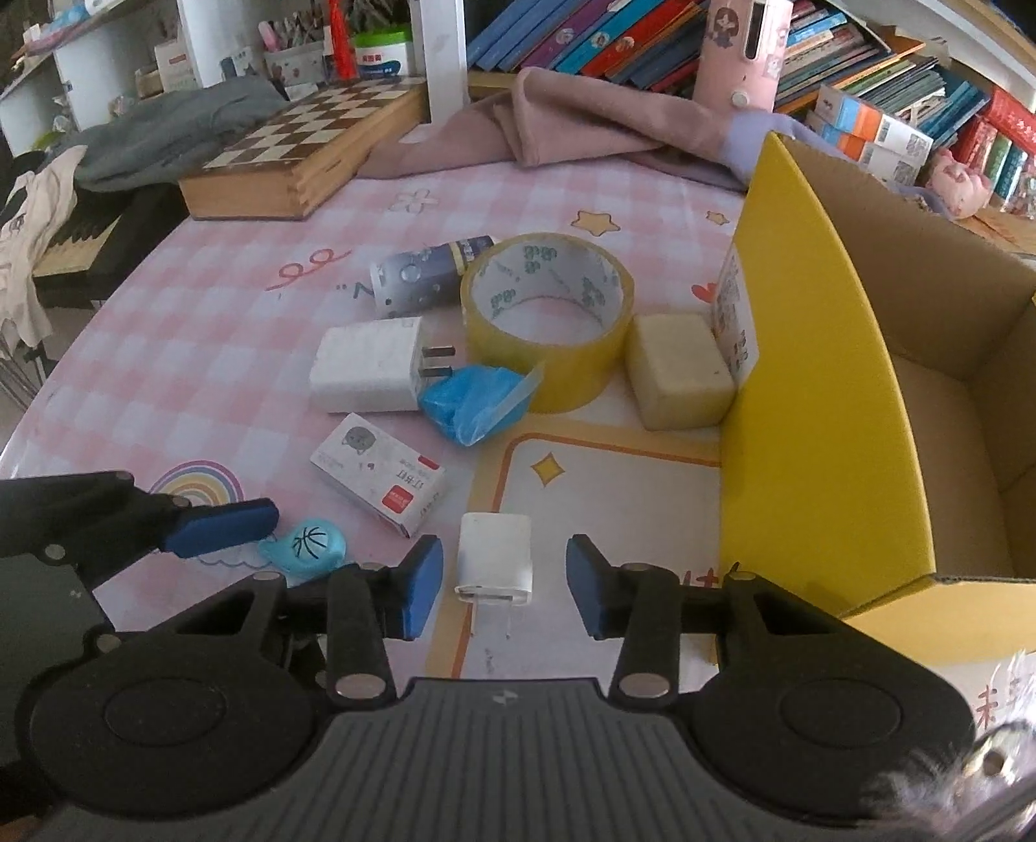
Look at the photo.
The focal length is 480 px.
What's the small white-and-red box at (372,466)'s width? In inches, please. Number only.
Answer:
1.2
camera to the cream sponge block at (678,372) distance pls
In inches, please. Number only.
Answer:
8.3
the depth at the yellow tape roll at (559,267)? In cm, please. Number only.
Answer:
26.2
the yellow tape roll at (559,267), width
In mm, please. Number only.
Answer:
75
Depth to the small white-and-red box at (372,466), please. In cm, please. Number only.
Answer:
19.9
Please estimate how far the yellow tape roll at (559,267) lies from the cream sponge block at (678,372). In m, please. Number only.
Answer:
0.096
